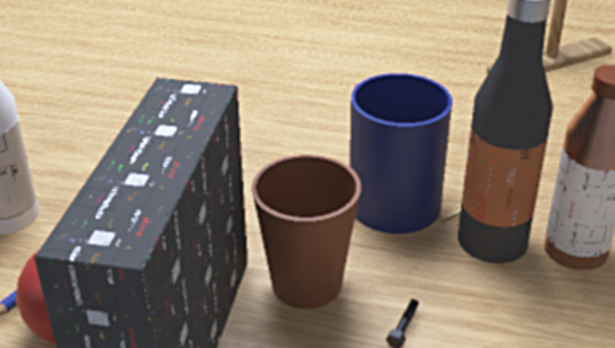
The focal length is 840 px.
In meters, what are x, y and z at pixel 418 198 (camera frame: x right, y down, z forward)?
(0.093, 0.020, 0.707)

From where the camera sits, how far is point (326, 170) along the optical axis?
0.653m

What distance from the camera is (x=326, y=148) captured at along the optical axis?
83.2 cm

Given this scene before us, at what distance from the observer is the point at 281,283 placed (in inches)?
25.44

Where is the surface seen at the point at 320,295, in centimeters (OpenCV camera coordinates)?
(1.0, 9.3, 65.0)

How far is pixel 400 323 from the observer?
632 mm

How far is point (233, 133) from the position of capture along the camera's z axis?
602 millimetres

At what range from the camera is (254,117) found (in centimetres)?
87.7

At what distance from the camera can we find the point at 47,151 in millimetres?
830

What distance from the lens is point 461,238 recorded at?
2.325ft

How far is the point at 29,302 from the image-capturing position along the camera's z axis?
1.943 ft
